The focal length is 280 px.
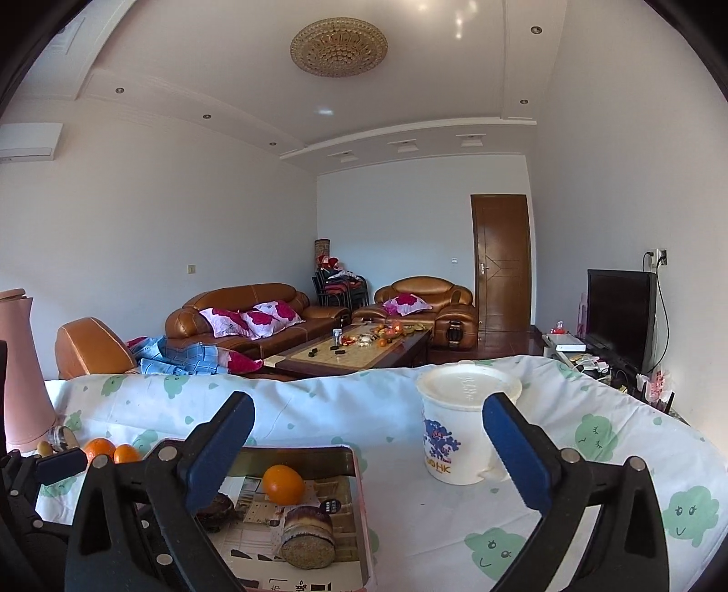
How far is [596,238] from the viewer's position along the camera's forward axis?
5.441 ft

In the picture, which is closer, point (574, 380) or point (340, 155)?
point (574, 380)

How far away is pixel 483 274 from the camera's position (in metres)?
3.994

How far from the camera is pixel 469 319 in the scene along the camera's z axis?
3097 millimetres

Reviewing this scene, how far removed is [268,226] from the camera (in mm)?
3644

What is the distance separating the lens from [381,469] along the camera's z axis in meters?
0.256

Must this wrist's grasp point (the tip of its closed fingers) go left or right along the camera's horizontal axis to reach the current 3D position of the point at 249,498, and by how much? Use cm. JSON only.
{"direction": "left", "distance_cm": 11.0}

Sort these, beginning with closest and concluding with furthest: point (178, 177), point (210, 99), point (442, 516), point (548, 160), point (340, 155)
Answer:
point (442, 516) → point (210, 99) → point (178, 177) → point (548, 160) → point (340, 155)

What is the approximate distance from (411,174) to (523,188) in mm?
1851

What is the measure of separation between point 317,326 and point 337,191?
2.762m

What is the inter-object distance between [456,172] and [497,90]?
1.869 metres

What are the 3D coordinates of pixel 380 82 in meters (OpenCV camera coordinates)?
(0.137, -2.336, 2.106)

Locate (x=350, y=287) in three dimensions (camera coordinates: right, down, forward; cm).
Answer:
(-24.5, -39.6, 416.4)

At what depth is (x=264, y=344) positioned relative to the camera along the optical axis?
2.281 metres

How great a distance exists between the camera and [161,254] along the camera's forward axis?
85.68 inches

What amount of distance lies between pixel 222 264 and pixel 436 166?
348.7 centimetres

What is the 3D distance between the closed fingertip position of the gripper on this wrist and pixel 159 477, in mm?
98

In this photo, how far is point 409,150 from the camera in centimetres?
372.8

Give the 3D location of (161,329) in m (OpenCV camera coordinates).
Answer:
(-2.010, 0.154, 2.198)

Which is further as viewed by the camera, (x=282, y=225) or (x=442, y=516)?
(x=282, y=225)

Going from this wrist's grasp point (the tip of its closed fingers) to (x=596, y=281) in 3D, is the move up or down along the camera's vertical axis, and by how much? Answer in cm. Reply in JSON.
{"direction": "up", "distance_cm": 23.9}

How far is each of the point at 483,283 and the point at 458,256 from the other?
0.565m

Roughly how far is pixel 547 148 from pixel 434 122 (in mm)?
1466

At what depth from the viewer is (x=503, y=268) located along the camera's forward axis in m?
3.880

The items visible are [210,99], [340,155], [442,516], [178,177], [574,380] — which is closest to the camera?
[442,516]

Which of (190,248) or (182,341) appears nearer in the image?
(182,341)

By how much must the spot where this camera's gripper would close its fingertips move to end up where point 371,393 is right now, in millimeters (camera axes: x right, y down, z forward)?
(4, 61, 204)
